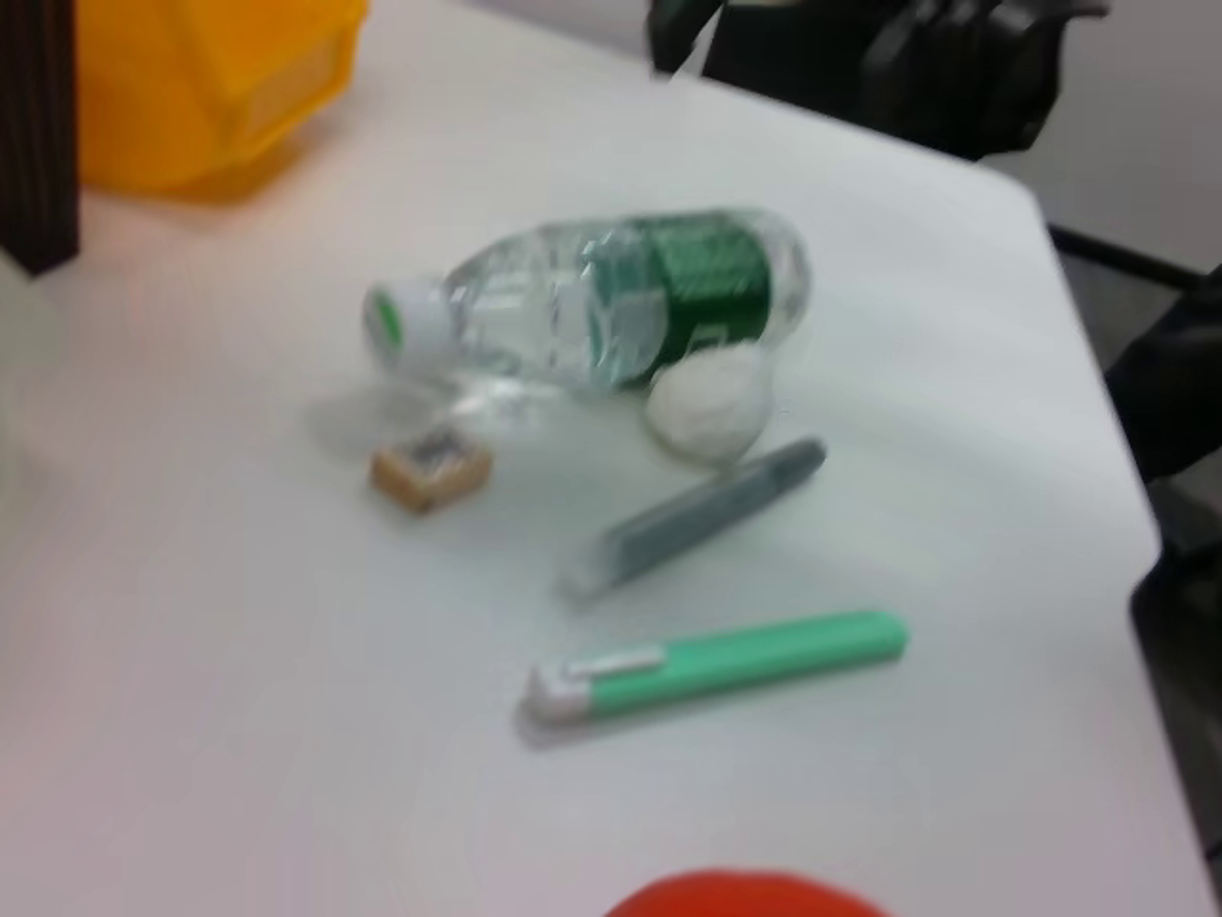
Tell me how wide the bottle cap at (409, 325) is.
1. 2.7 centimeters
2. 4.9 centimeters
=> 1. 2.7 centimeters
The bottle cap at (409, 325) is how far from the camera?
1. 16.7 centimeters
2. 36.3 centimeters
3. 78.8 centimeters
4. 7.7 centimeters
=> 2. 36.3 centimeters
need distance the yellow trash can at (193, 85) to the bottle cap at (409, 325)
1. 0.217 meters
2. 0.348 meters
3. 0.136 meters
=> 3. 0.136 meters
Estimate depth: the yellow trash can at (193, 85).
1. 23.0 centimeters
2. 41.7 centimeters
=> 2. 41.7 centimeters
